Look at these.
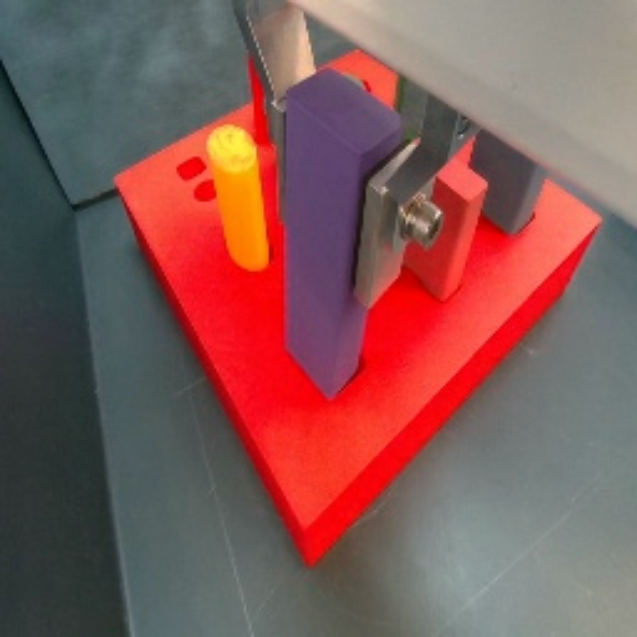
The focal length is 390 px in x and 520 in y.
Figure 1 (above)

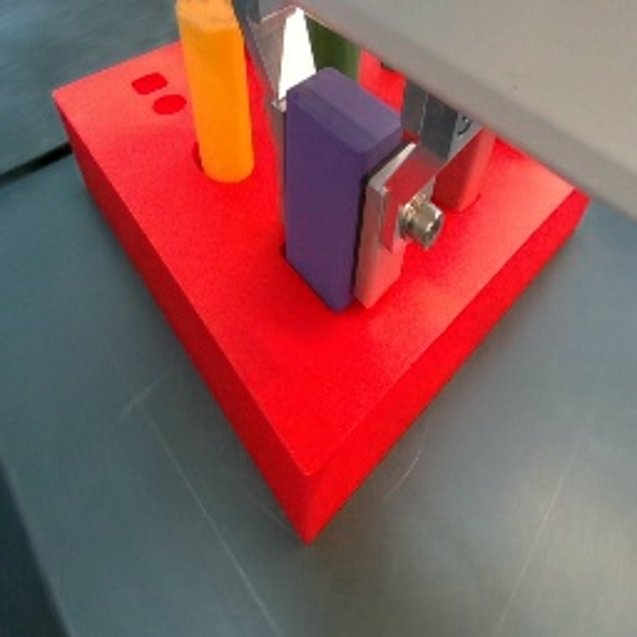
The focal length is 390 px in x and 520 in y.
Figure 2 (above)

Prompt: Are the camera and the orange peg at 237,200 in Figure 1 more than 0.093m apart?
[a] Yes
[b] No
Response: a

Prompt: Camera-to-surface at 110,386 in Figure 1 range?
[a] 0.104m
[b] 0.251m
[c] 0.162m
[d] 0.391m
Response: b

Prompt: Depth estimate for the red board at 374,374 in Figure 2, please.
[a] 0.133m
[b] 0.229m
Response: a

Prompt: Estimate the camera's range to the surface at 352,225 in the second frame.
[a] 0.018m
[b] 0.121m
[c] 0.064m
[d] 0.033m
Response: b

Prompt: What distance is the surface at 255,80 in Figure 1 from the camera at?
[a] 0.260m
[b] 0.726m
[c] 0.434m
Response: a

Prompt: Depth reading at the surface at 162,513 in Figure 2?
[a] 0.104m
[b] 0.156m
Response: b

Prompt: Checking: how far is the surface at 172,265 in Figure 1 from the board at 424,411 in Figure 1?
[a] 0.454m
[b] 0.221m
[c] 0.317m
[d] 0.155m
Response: d

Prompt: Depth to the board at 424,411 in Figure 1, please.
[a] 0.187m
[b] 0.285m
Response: a

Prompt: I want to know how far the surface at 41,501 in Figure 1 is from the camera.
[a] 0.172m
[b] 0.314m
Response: a

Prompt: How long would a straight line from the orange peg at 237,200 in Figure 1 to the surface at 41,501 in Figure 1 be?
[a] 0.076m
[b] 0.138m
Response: b

